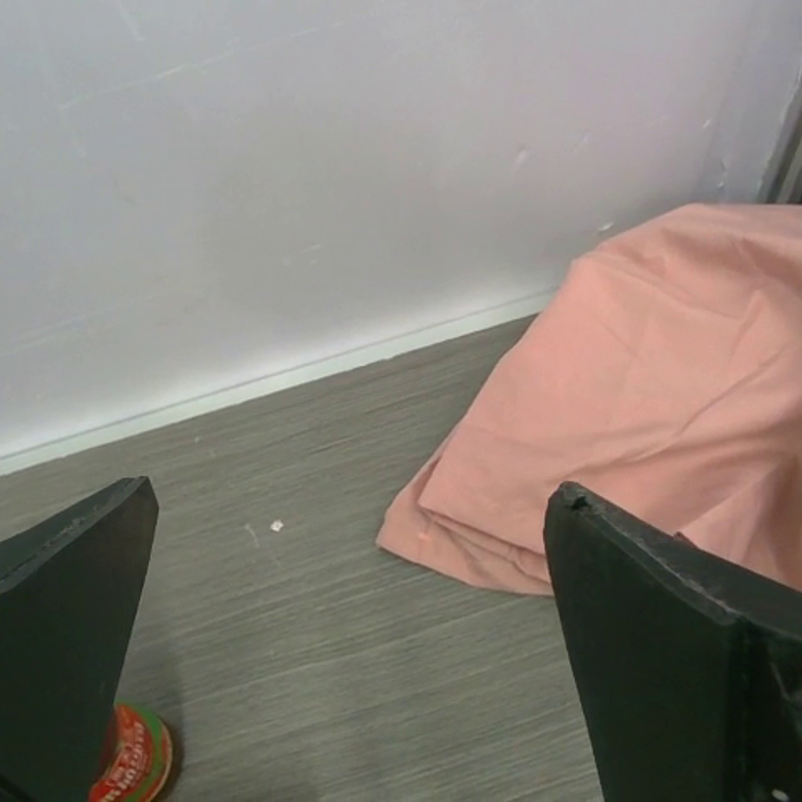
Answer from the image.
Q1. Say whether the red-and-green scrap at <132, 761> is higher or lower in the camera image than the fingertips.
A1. lower

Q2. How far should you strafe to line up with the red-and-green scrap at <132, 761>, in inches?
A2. left 4.2 inches

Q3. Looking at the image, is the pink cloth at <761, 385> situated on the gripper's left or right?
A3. right

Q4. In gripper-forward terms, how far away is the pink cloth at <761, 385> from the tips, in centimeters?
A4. ~17.2 centimeters

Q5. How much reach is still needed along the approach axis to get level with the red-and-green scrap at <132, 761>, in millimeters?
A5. ~11 millimeters

